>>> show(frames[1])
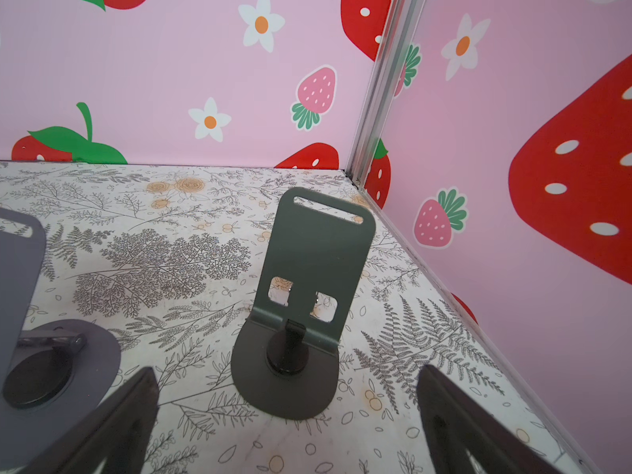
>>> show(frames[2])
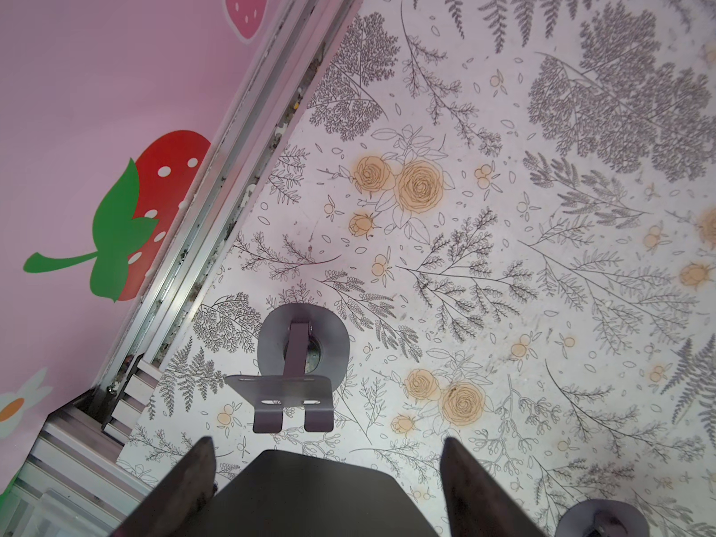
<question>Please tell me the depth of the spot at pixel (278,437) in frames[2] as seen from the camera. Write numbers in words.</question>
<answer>Eleven inches.</answer>
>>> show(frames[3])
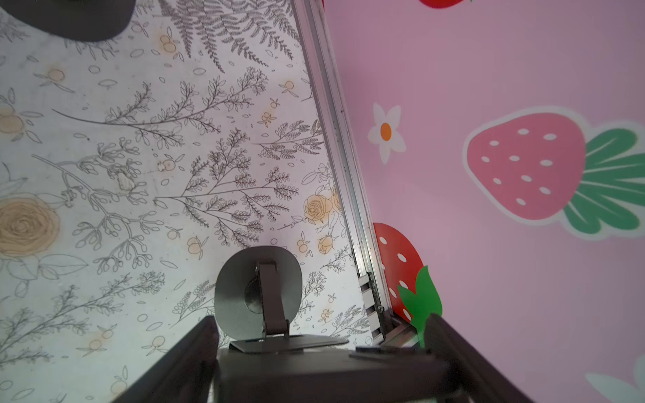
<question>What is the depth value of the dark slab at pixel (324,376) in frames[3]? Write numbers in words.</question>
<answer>Two inches.</answer>
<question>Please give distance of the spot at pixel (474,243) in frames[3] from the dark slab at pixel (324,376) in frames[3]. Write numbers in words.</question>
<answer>Eight inches.</answer>
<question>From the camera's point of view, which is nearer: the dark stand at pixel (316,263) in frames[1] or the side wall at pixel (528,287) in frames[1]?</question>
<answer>The dark stand.</answer>
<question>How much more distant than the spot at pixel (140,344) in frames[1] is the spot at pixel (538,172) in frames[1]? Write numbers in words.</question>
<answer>Three inches.</answer>
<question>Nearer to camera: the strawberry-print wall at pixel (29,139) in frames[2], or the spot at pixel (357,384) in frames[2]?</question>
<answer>The strawberry-print wall at pixel (29,139) in frames[2].</answer>
